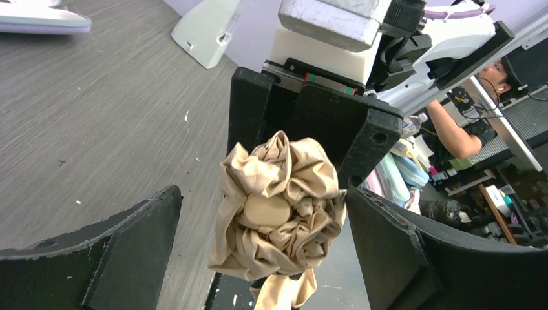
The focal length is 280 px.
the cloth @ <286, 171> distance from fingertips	0.026 m.
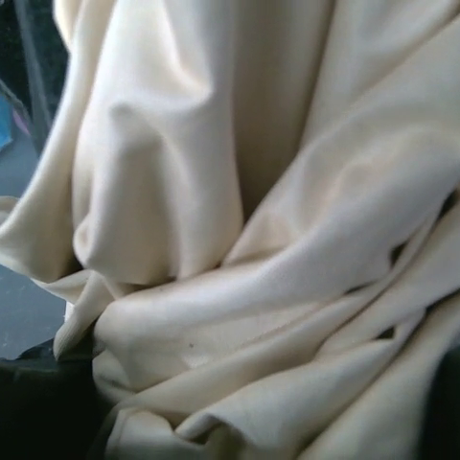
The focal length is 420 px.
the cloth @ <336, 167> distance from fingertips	0.093 m.
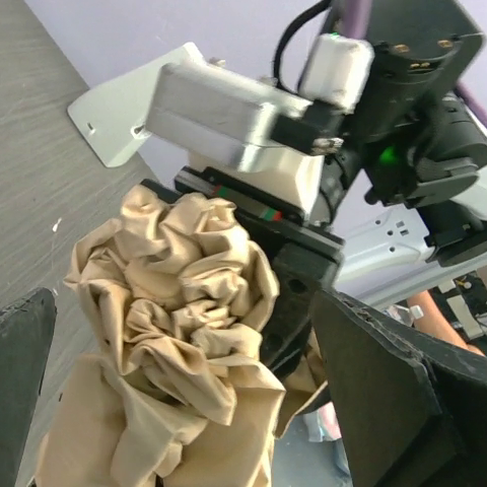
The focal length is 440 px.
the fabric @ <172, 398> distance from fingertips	0.034 m.
